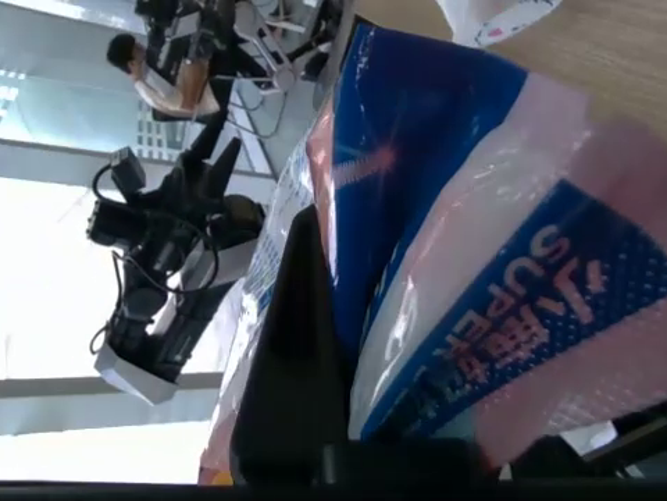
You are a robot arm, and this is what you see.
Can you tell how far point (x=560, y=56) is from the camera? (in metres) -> 0.447
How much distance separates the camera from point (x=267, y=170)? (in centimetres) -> 323.1
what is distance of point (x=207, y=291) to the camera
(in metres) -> 0.625
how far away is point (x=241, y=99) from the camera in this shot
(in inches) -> 144.3
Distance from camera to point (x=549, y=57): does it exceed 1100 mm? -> No.
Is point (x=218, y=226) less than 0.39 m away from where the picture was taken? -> No.
